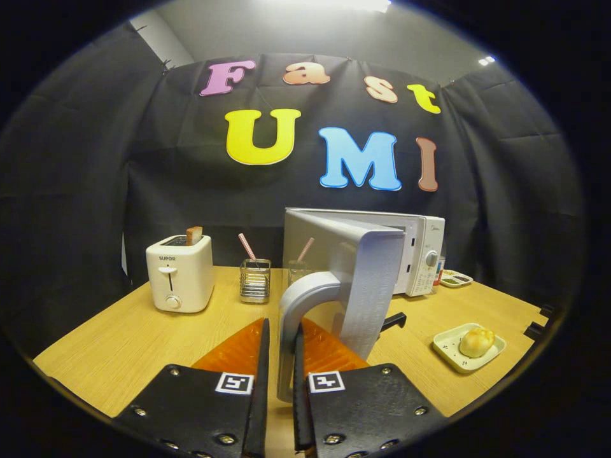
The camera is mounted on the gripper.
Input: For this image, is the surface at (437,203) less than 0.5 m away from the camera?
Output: nope
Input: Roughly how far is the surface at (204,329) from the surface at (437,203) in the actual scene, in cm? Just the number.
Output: 106.8
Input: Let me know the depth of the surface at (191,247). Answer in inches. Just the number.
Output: 14.8
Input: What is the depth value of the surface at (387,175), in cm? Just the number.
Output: 79.1
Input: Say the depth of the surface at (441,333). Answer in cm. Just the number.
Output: 30.8
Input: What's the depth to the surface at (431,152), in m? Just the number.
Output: 0.832
